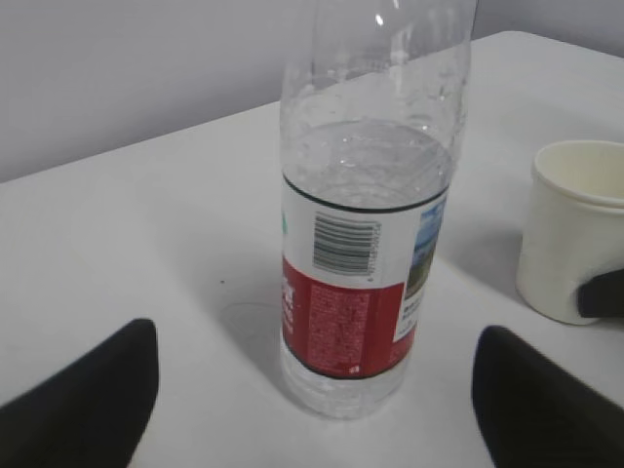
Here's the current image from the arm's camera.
<question>The cup at (570,267) is staying where it is; to get the barcode at (345,243) there, must it go farther from the camera or closer to it?
[A] closer
[B] farther</question>
<answer>[B]</answer>
<question>If we moved the cup at (570,267) instead of the camera, which way sideways would it need to go to be horizontally centred in the photo?
[A] left
[B] right</question>
<answer>[A]</answer>
<question>In the camera image, is the cup at (570,267) up or down from the bottle at (361,138)?
[A] down
[B] up</question>
<answer>[A]</answer>
